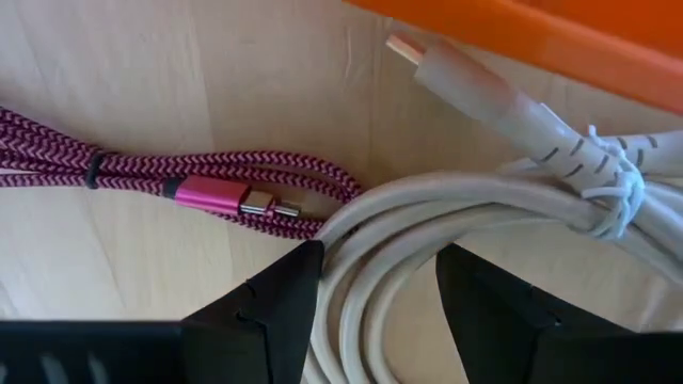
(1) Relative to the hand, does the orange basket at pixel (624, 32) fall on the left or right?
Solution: right
